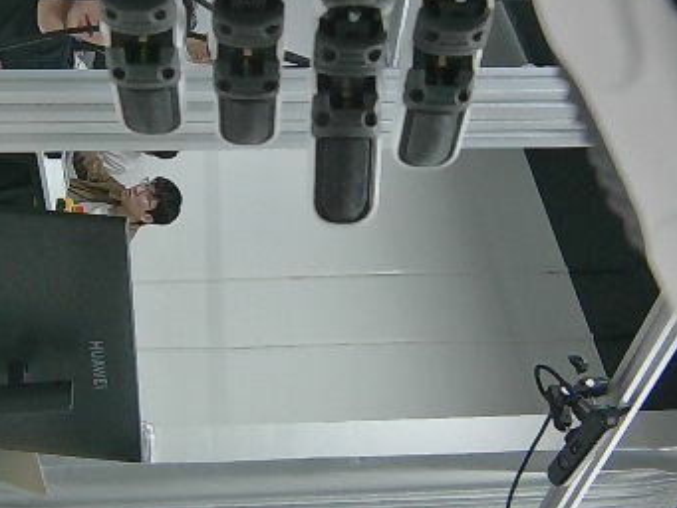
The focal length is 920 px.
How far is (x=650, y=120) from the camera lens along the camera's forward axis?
3.22 inches

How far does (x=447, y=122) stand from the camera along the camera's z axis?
0.233 m

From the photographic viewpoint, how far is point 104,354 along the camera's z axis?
4.038 feet

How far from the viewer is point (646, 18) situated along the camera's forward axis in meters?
0.076

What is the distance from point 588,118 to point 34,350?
1228 mm

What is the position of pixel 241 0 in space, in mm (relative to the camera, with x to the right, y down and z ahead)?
(-21, -55, 194)

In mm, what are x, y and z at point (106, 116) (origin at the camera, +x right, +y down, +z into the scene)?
(-175, -104, 677)

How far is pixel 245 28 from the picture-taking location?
204mm

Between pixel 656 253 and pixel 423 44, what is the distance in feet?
0.419

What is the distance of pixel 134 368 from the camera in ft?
4.115

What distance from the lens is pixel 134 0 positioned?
0.184 m

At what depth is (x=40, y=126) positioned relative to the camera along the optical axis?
0.671 meters

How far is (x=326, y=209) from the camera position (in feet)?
0.785

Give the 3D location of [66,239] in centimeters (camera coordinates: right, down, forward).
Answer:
(-32.8, -1.7, 108.7)
